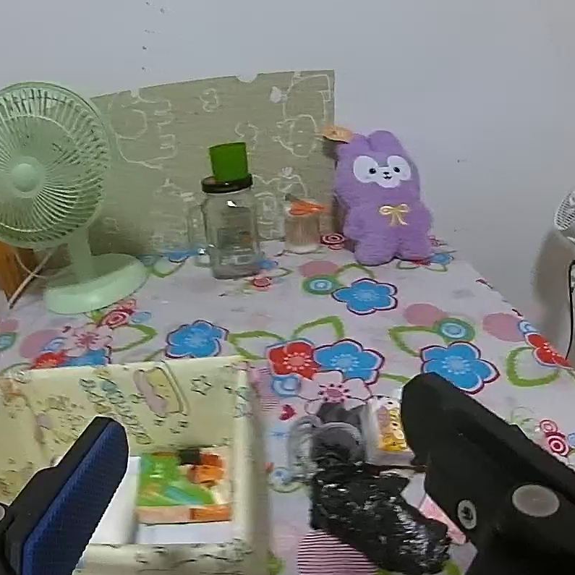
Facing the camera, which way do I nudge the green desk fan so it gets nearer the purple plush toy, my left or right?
Left.
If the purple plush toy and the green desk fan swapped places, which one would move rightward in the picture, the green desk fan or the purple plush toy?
The green desk fan.
